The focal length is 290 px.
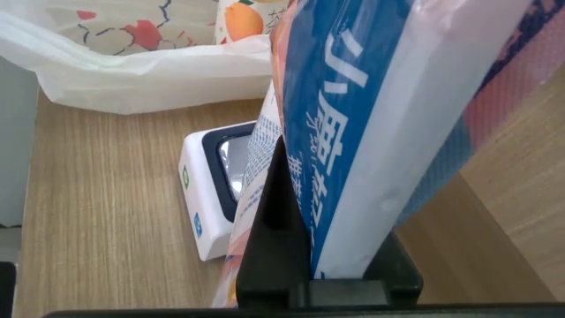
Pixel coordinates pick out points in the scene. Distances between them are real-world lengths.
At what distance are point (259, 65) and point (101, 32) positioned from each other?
0.189 metres

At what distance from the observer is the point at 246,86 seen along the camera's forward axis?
30.5cm

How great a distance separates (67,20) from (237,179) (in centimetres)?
26.1

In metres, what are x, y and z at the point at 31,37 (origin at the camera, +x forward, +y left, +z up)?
(0.233, 0.201, 0.096)

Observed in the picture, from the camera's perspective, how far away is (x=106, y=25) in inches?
12.56

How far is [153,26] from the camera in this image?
336 millimetres

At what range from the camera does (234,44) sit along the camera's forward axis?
0.915 feet

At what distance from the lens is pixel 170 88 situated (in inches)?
10.84

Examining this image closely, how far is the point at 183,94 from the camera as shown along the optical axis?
0.943 feet

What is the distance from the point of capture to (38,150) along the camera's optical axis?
23.7 centimetres

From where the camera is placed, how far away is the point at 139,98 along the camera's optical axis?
0.893 ft

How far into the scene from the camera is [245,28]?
284mm

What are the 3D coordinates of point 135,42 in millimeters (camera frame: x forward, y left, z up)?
(343, 172, 136)

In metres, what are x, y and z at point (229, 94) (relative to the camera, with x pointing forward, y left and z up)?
(0.308, 0.055, 0.067)
